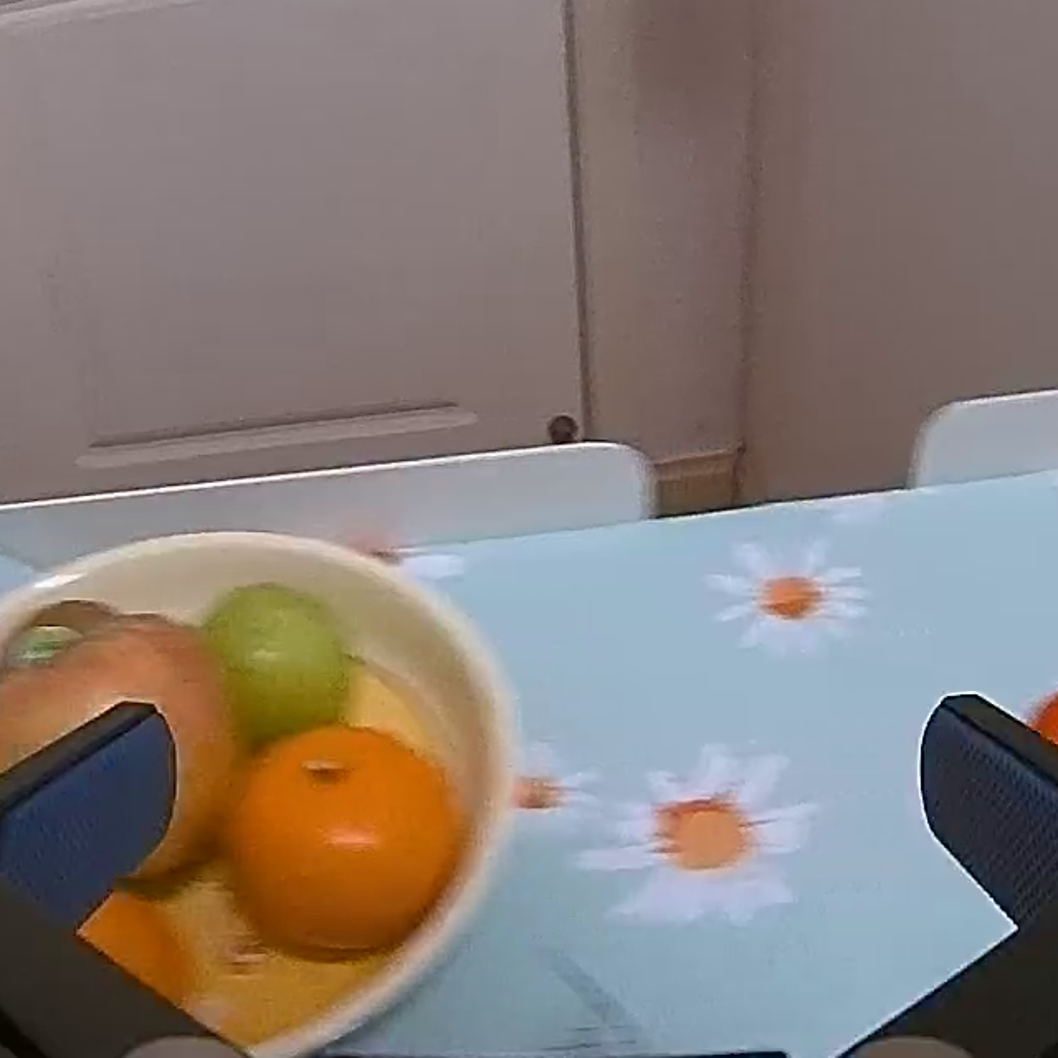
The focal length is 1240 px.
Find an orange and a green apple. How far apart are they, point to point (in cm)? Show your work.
Orange: at (347, 830), depth: about 28.8 cm
Green apple: at (283, 658), depth: about 34.1 cm
Offset in the image plane: about 4.2 cm
Depth offset = 34.1 - 28.8 = 5.3 cm
Straight-line distance = sqrt(offset in the image plane^2 + depth offset^2) = sqrt(4.2^2 + 5.3^2) = 6.8 cm
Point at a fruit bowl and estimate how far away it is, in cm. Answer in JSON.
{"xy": [476, 754], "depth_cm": 34.1}
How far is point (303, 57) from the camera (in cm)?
120.4
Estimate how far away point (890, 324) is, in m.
0.985
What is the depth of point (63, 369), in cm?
137.6
